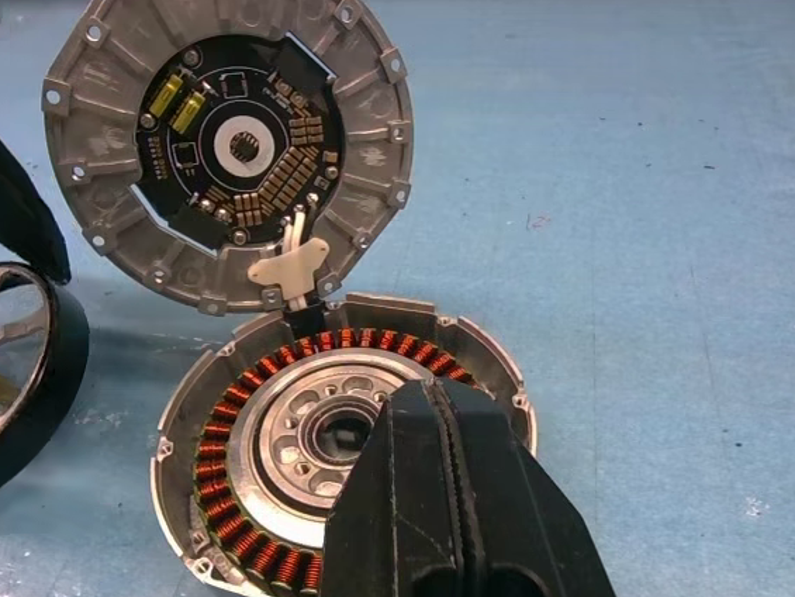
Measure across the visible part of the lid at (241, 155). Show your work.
Actual span ≈ 9.4 cm
Edges: (51, 155), (411, 155)
Span in pixels = 411 − 51 = 360 px
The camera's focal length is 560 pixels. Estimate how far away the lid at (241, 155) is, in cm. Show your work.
Distance from the camera = focal length × actual span ÷ span in pixels = 560 × 9.4 ÷ 360 = 14.6 cm
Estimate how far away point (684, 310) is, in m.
0.200
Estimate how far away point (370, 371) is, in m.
0.159
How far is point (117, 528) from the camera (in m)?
0.172
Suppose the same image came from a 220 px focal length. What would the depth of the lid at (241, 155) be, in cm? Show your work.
Distance from the camera = focal length × actual span ÷ span in pixels = 220 × 9.4 ÷ 360 = 5.7 cm
